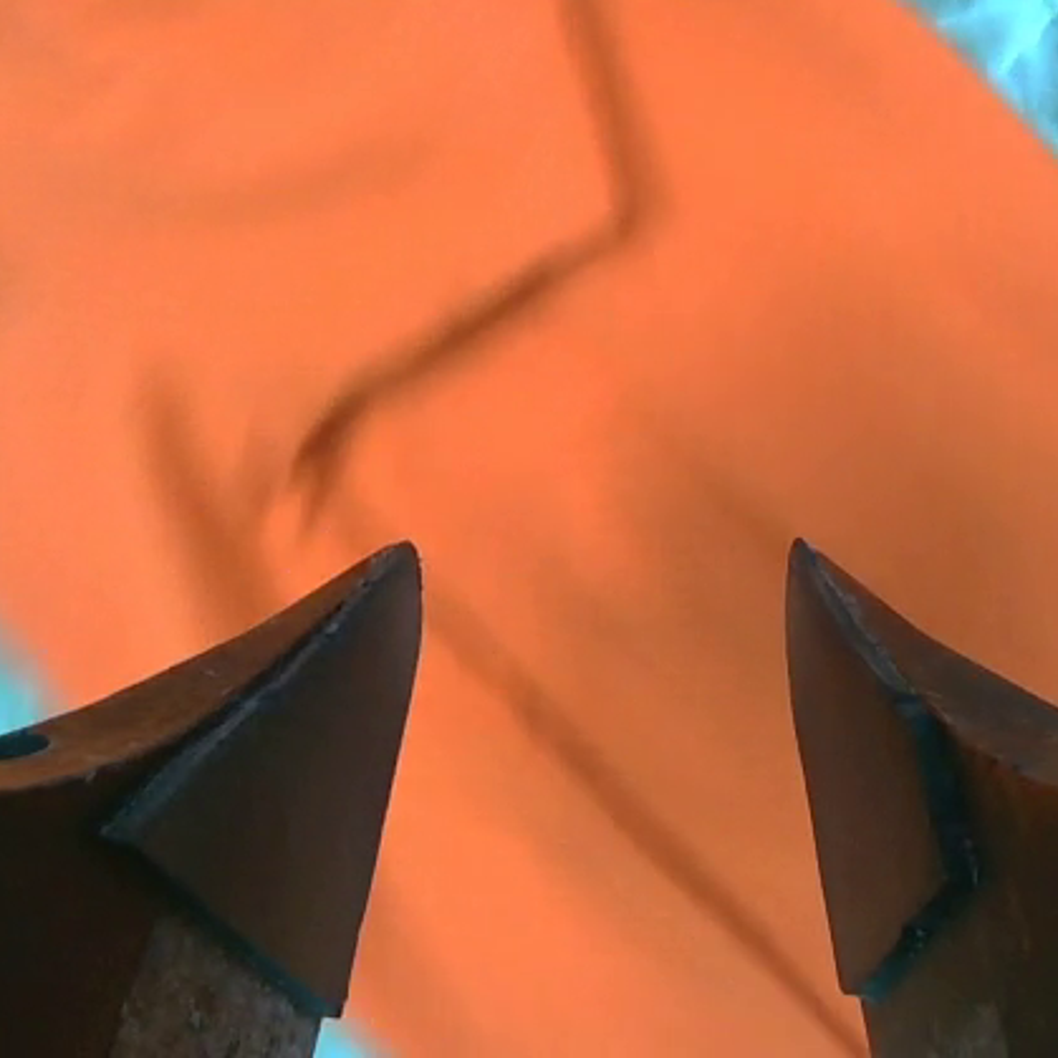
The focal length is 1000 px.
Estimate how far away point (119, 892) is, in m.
0.064
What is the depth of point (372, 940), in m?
0.236
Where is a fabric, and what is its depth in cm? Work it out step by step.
Location: (296, 210)
Endpoints: (269, 610), (912, 15)
Apparent span = √((912 − 269)² + (610 − 15)²) = 876 px
True span ≈ 17.2 cm
Distance from the camera = focal length × true span ÷ apparent span = 1000 × 17.2 ÷ 876 = 19.6 cm
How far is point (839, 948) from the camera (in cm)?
10.6
